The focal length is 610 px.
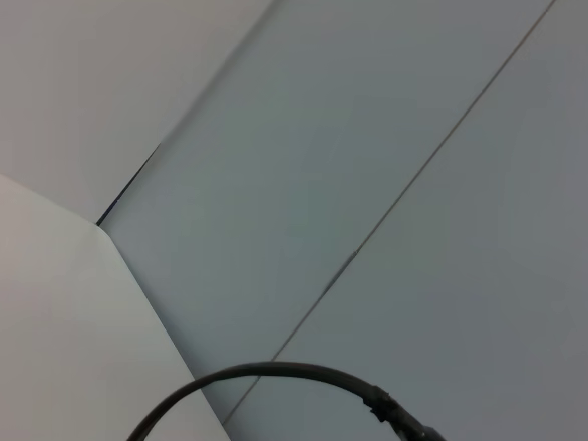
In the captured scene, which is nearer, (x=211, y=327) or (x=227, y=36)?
(x=211, y=327)

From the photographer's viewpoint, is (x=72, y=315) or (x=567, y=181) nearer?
(x=567, y=181)

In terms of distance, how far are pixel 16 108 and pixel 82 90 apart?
78 millimetres

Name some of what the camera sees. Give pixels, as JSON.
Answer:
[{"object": "black cable", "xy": [271, 369]}]

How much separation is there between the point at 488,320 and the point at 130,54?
0.542m

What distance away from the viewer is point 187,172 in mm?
780

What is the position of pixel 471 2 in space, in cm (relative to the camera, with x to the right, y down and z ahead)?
(17.2, -21.2, 59.7)

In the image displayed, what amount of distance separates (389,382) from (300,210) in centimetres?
21.2

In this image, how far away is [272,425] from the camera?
1.737 feet

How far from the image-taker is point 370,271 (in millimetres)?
534

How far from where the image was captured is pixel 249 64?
79.7 cm

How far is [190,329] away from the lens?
25.62 inches

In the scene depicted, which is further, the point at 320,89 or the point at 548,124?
the point at 320,89

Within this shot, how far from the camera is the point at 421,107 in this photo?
579 millimetres

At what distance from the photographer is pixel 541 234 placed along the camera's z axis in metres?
0.449

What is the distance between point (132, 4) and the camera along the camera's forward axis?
0.733 m

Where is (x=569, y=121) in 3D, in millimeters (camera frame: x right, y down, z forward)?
(214, -77, 475)

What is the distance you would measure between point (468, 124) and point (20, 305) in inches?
15.92
